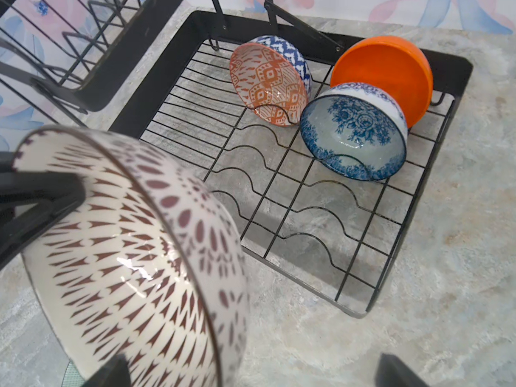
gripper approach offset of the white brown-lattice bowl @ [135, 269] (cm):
6
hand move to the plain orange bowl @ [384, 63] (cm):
14 to the right; 8 up; 28 forward
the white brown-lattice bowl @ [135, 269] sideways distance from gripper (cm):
6 to the left
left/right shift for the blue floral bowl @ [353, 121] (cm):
12 to the right
